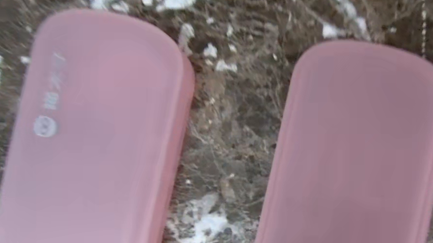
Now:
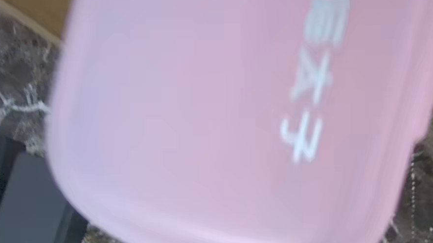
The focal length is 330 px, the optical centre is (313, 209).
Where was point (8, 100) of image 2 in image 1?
out of view
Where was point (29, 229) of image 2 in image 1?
out of view
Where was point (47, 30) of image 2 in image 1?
out of view
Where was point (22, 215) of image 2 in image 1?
out of view
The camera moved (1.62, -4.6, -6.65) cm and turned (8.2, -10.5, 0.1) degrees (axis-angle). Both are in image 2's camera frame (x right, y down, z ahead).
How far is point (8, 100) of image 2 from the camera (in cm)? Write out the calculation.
Match in image 1: out of view, so can't triangulate
Estimated depth ~ 33.7 cm
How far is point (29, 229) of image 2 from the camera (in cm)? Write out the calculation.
Match in image 1: out of view, so can't triangulate
Estimated depth ~ 27.0 cm
